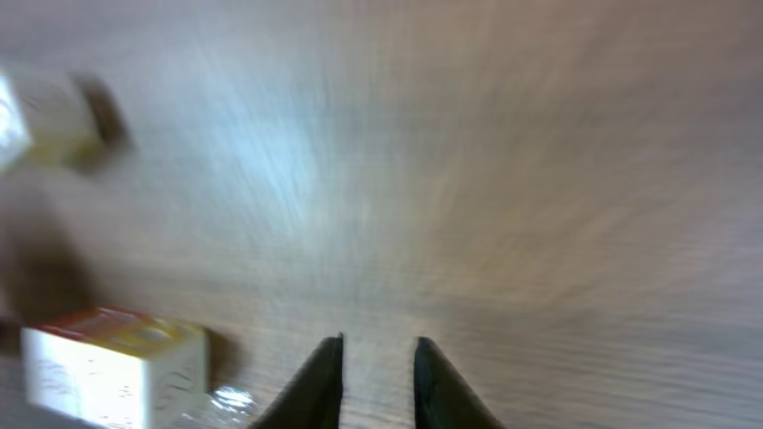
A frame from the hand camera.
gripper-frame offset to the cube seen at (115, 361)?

Left by 0.089 m; down by 0.028 m; forward by 0.025 m.

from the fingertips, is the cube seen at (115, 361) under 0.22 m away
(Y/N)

Y.

